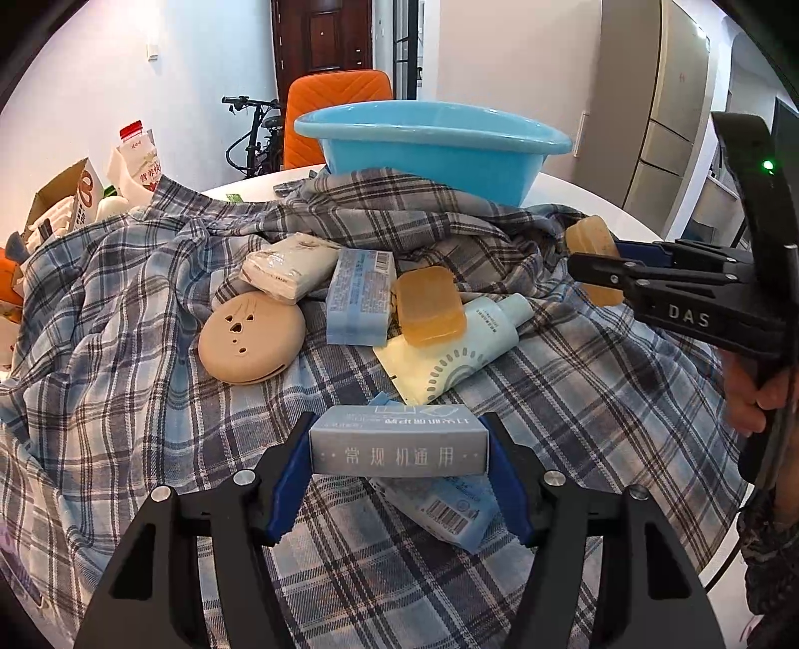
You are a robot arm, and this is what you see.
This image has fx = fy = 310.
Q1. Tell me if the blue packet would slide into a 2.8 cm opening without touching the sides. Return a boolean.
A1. false

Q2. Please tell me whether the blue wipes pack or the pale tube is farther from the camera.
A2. the pale tube

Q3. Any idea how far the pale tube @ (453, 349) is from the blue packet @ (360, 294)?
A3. 7.2 cm

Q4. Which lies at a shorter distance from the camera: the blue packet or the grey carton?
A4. the grey carton

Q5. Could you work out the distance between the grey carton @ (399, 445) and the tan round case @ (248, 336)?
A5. 14.3 cm

